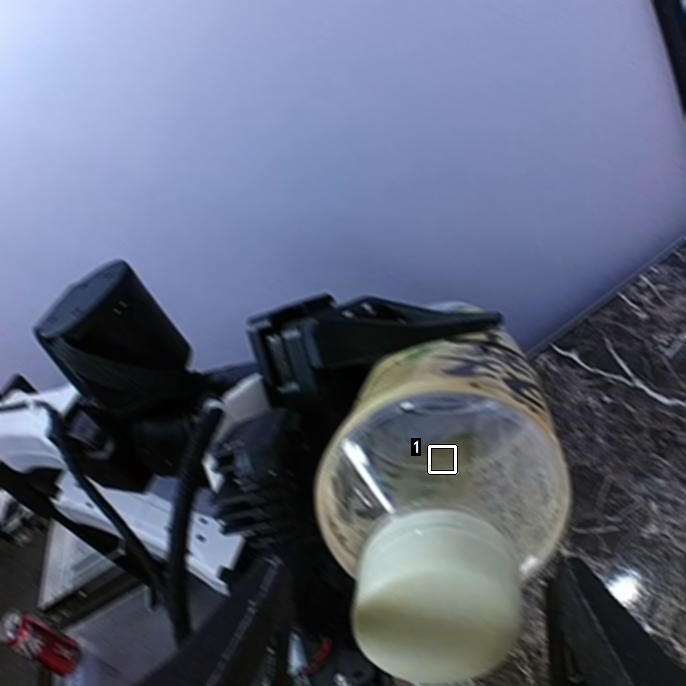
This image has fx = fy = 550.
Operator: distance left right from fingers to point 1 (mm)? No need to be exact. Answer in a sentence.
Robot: The side-to-side move that centers the gripper on point 1 is 4 mm to the right.
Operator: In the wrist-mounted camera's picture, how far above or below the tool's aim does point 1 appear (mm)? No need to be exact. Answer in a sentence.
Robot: Viewed through the wrist-mounted camera, point 1 is displaced vertically from the gripper's boresight by 5 mm up.
